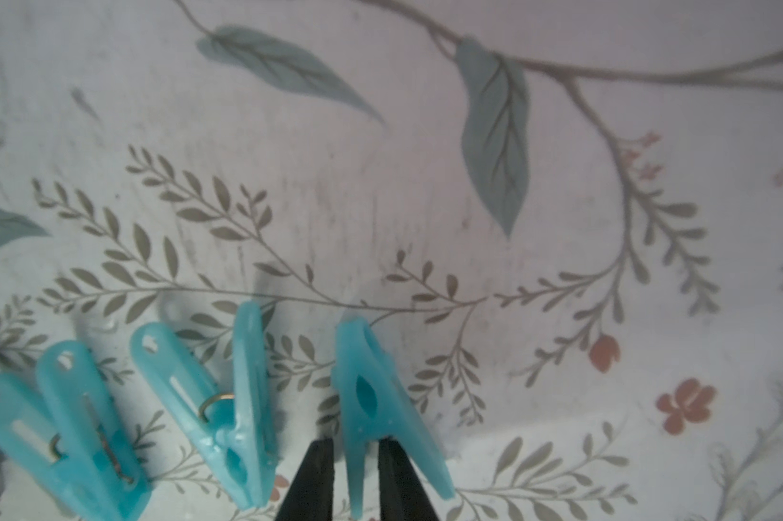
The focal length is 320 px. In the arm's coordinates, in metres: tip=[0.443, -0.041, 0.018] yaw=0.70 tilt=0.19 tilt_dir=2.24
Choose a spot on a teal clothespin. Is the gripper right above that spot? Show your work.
Teal clothespin: pixel (379, 414)
Where the gripper would land: (356, 461)
Error right in the image ≈ 0.006 m
Error up in the image ≈ 0.018 m
Image right, in the arm's axes = (cos(yaw), sin(yaw)) = (cos(0.70), sin(0.70)) = (0.765, 0.644)
Image up, in the arm's axes = (-sin(yaw), cos(yaw)) = (-0.644, 0.765)
Move = error right · image right + error up · image up = 0.006 · (0.765, 0.644) + 0.018 · (-0.644, 0.765) = (-0.007, 0.018) m
Goal = tip + move = (0.443, -0.041) + (-0.007, 0.018) = (0.436, -0.023) m
Length of the move = √((-0.007)² + 0.018²) = 0.019 m
Lined up (within 0.02 m)? 0.019 < 0.02, so yes
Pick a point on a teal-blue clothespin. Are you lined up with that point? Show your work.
Teal-blue clothespin: pixel (96, 485)
Where the gripper would land: (356, 461)
Error right in the image ≈ -0.074 m
Error up in the image ≈ -0.002 m
Image right, in the arm's axes = (cos(yaw), sin(yaw)) = (cos(0.70), sin(0.70)) = (0.765, 0.644)
Image up, in the arm's axes = (-sin(yaw), cos(yaw)) = (-0.644, 0.765)
Move = error right · image right + error up · image up = -0.074 · (0.765, 0.644) + (-0.002) · (-0.644, 0.765) = (-0.055, -0.049) m
Goal = tip + move = (0.443, -0.041) + (-0.055, -0.049) = (0.388, -0.090) m
Length of the move = √((-0.055)² + (-0.049)²) = 0.074 m
Lined up (within 0.02 m)? 0.074 ≥ 0.02, so no
